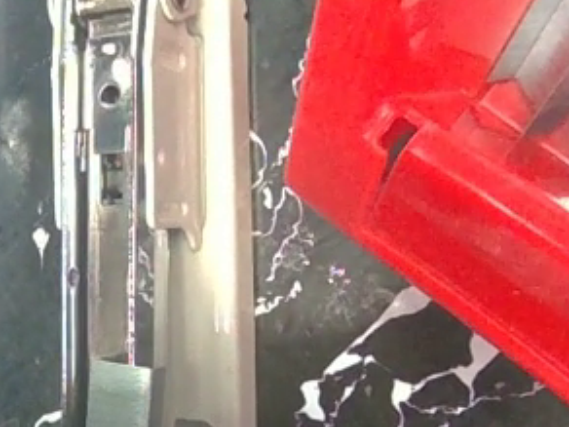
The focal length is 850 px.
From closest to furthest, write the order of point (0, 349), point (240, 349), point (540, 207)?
point (540, 207) < point (240, 349) < point (0, 349)

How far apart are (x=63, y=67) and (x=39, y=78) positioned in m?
0.038

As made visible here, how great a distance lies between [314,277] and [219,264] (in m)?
0.018

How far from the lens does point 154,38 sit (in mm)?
149

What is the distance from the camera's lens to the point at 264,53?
0.170 m

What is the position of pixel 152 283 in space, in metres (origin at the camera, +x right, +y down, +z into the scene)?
(-0.024, 0.012, 0.149)

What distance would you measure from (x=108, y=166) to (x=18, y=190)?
45 mm

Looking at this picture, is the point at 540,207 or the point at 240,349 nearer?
the point at 540,207

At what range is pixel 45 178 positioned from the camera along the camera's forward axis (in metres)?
0.186

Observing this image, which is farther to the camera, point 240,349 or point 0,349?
point 0,349

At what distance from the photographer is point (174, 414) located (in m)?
0.158

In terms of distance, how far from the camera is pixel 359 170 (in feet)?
0.393

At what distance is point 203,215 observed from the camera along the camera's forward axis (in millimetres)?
165

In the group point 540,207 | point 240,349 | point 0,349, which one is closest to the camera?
point 540,207

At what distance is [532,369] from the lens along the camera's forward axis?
4.89 inches

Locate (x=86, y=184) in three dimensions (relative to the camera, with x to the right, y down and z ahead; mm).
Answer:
(-36, -6, 153)

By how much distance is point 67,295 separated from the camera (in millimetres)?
153

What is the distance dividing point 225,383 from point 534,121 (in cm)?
7.1

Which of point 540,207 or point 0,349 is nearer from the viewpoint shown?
point 540,207

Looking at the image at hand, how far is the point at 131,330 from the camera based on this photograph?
0.491 feet

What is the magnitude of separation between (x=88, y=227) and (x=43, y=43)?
0.184 ft

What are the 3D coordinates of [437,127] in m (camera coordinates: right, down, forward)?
(0.019, -0.011, 0.117)
